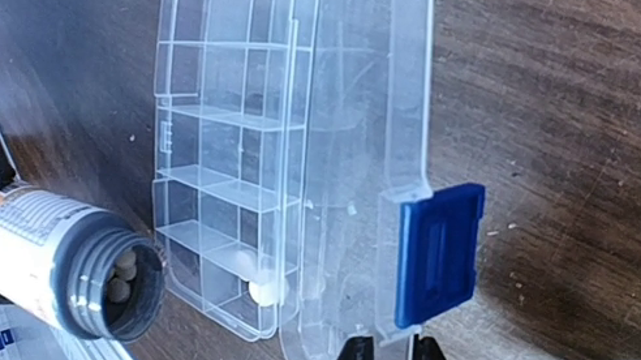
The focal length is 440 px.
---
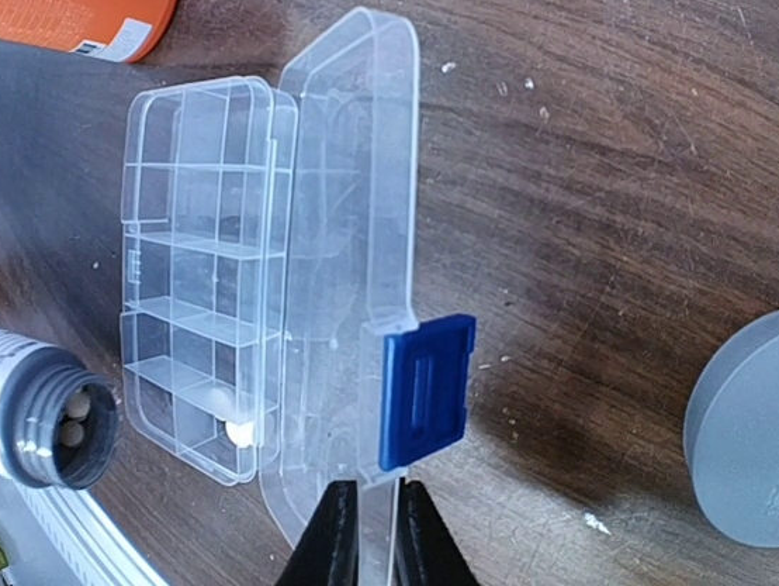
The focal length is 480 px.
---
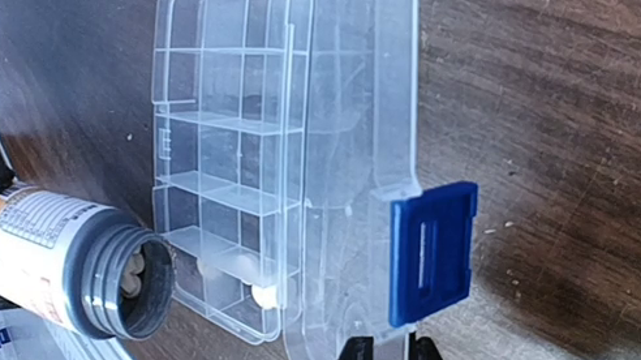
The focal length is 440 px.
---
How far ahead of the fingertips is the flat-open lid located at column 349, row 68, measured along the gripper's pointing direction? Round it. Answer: around 0.06 metres
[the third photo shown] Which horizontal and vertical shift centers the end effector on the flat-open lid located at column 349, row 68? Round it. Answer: 0.01 metres left, 0.05 metres up
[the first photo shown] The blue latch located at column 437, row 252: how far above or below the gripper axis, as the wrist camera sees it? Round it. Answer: 0.04 metres up
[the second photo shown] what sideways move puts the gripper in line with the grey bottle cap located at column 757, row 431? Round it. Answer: 0.07 metres right
